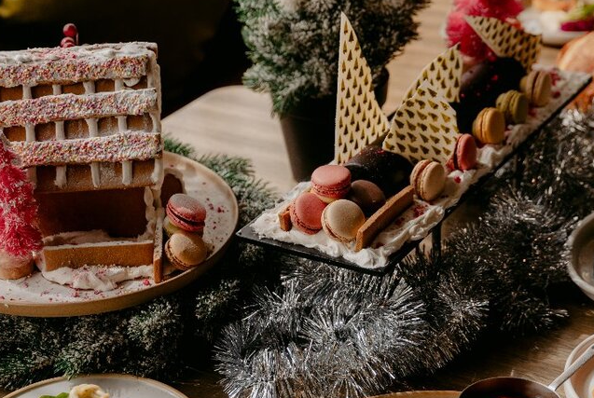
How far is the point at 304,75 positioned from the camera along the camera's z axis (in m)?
1.80

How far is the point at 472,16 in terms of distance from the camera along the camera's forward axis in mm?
1817

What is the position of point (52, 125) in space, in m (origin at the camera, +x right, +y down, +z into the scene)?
(-0.39, -0.12, 1.47)

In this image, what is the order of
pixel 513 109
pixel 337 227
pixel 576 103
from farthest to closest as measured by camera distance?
pixel 576 103
pixel 513 109
pixel 337 227

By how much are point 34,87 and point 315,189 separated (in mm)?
478

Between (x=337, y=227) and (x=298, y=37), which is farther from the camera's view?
(x=298, y=37)

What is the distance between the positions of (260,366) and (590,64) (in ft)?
3.96

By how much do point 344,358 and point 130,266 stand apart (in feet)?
1.26

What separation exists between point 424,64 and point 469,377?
1.15 meters

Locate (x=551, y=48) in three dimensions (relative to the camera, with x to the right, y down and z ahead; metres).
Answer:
(0.68, -0.40, 2.41)

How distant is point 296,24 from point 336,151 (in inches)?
11.9

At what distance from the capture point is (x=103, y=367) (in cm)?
141

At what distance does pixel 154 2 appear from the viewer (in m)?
2.70

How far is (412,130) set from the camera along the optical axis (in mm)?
1560

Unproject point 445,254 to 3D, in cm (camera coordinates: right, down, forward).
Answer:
(26, 10, 156)

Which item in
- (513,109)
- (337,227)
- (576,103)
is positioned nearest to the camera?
(337,227)

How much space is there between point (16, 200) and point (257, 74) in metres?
0.63

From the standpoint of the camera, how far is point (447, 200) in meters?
1.51

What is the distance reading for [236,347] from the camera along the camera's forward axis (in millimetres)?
1436

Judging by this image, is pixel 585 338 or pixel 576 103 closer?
pixel 585 338

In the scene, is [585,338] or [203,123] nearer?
[585,338]

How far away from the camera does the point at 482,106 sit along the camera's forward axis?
1.77 metres

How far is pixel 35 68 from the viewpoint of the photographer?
145 centimetres
